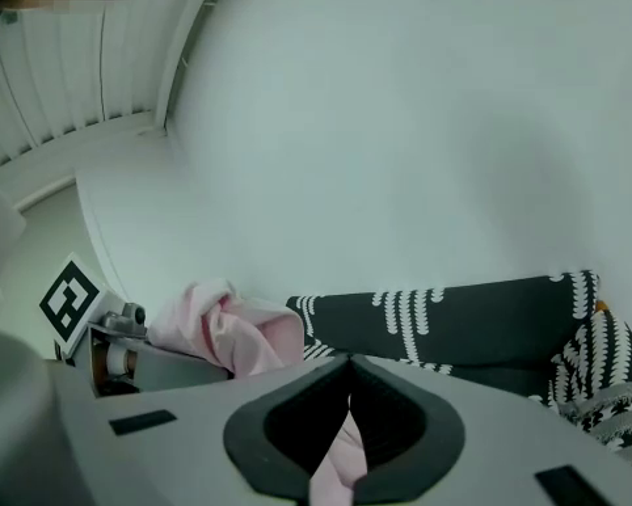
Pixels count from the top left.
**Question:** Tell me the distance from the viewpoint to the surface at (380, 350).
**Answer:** The depth is 81.8 cm.

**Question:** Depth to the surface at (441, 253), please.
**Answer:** About 58.3 cm from the camera.

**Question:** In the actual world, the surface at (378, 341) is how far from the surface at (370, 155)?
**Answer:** My estimate is 77.5 cm.

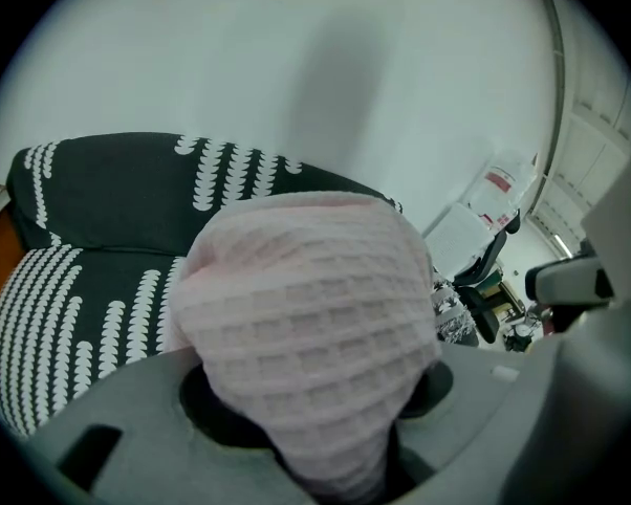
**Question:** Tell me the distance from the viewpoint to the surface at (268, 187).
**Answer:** The depth is 37.7 cm.

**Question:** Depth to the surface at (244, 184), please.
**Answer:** About 35.0 cm from the camera.

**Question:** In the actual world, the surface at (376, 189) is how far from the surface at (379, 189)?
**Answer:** My estimate is 1.6 cm.

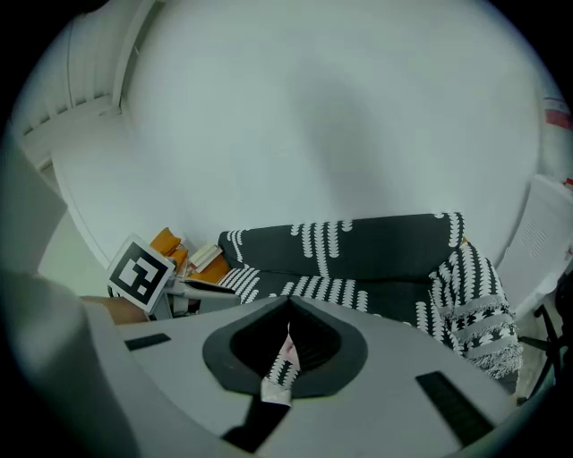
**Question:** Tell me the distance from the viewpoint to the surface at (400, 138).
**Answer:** The depth is 32.9 cm.

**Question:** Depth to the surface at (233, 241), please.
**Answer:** About 97.8 cm from the camera.

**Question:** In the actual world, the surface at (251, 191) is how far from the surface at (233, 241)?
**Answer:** My estimate is 45.0 cm.

